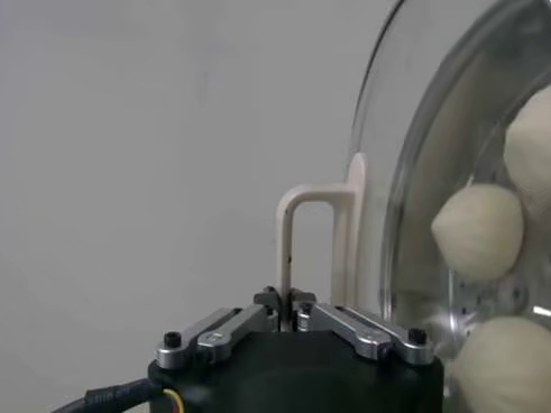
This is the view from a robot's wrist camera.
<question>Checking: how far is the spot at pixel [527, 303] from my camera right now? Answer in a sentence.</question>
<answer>I'd estimate 27.5 cm.</answer>
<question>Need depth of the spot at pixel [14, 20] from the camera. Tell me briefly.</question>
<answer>51.1 cm.</answer>
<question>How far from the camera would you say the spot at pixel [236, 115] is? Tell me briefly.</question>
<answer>Somewhere near 53.8 cm.</answer>
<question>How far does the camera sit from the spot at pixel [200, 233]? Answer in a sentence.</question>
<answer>I'd estimate 55.6 cm.</answer>
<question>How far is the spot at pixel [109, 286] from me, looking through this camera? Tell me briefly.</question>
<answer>Approximately 56.5 cm.</answer>
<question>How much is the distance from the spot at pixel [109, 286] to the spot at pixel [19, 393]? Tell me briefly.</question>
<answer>Somewhere around 24.0 cm.</answer>
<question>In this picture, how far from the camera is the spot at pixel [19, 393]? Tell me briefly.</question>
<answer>Roughly 58.0 cm from the viewpoint.</answer>
